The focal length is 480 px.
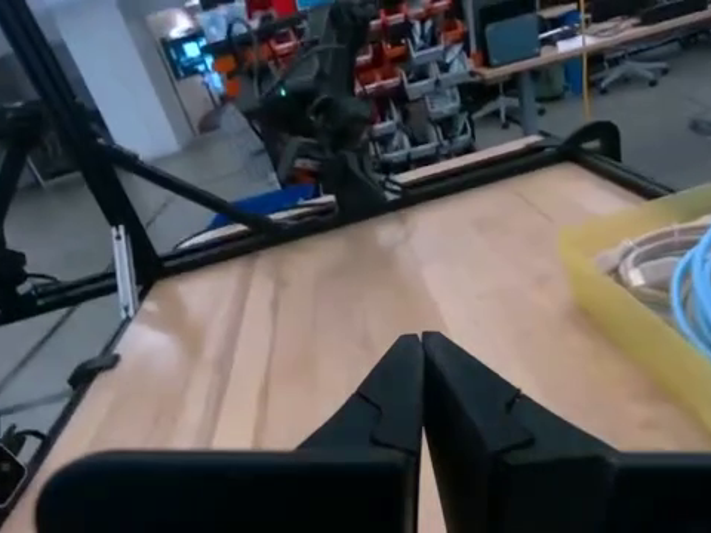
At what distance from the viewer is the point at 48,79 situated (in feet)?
2.281

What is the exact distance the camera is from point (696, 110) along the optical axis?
337.5cm

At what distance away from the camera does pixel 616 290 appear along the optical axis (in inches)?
14.44

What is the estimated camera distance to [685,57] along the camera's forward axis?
472.3cm

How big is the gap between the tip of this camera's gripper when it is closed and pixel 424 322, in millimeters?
410

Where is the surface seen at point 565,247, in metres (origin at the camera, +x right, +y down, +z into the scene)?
(0.201, -0.018, 0.452)

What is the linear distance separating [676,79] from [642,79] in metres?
0.302

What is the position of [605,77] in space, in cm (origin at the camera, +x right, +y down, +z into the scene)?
(239.7, -181.2, 451.1)

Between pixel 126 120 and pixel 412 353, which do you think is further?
pixel 126 120

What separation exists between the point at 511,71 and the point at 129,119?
4.590 m

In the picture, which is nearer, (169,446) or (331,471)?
(331,471)

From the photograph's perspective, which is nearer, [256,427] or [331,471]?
[331,471]

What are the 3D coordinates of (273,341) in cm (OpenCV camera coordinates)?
(-9.6, 8.8, 56.5)

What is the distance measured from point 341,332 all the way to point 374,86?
205.9cm

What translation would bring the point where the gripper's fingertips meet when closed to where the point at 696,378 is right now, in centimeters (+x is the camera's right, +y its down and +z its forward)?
(20.5, 5.2, 18.9)

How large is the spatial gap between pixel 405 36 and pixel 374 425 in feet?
8.227

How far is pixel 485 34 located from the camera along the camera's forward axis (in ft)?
7.570

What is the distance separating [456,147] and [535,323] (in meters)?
2.150

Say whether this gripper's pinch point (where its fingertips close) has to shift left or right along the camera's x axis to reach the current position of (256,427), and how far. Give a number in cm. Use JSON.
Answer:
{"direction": "left", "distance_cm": 10.5}

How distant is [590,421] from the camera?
34.7cm

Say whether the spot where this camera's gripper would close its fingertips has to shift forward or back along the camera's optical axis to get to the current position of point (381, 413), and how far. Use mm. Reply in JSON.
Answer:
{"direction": "back", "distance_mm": 41}

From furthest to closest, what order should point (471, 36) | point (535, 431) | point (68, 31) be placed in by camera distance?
1. point (68, 31)
2. point (471, 36)
3. point (535, 431)

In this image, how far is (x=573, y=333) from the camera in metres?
0.430

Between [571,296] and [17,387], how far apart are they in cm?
294.7

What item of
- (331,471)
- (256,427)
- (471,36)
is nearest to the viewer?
(331,471)

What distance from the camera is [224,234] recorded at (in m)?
0.914

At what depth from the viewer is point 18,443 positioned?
48.7 centimetres
